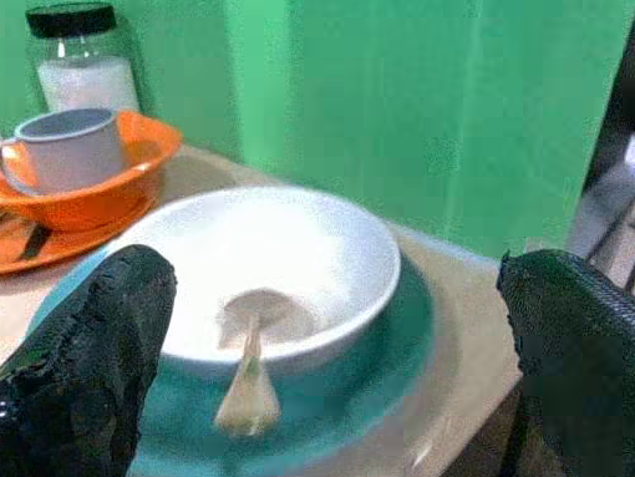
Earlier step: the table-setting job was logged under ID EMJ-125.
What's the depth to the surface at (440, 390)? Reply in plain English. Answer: Looks like 26.9 centimeters.
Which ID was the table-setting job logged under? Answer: EMJ-125
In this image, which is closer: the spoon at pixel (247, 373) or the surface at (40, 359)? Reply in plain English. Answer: The surface at (40, 359), by the look of it.
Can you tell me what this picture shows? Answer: Between two black gripper fingers, a white bowl with a spoon in it sits on a teal plate, with orange dishes, a grey mug and a jar nearby in front of a green wall.
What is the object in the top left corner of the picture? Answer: A jar with a black lid
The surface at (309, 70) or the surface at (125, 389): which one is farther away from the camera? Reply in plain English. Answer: The farther one is the surface at (309, 70).
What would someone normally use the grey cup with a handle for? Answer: Drinking beverages
